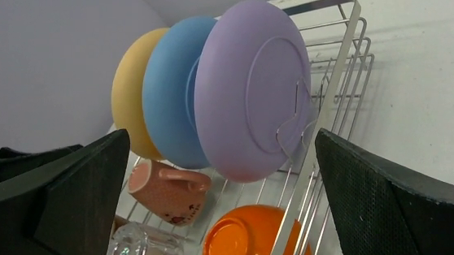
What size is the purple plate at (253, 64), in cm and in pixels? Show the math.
True size ~ 18.2 cm
Opposite edges: (252, 0), (252, 181)
Size in the image = 181 - 0 = 181 px
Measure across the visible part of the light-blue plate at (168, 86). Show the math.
True size ~ 16.4 cm
Opposite edges: (174, 163), (180, 21)
Size in the image = sqrt((180 - 174)**2 + (163 - 21)**2) = 142 px
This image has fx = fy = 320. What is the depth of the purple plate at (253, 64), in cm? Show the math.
Distance from the camera = focal length * true size / size in the image = 320 * 18.2 / 181 = 32.2 cm
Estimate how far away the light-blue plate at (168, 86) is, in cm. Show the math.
Distance from the camera = focal length * true size / size in the image = 320 * 16.4 / 142 = 37.0 cm
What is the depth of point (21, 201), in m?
0.072
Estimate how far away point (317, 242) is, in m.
0.318
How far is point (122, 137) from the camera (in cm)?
13.9
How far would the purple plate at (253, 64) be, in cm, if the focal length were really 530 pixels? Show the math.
Distance from the camera = focal length * true size / size in the image = 530 * 18.2 / 181 = 53.3 cm
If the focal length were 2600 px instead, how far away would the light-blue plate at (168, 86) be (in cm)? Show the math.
Distance from the camera = focal length * true size / size in the image = 2600 * 16.4 / 142 = 300.3 cm
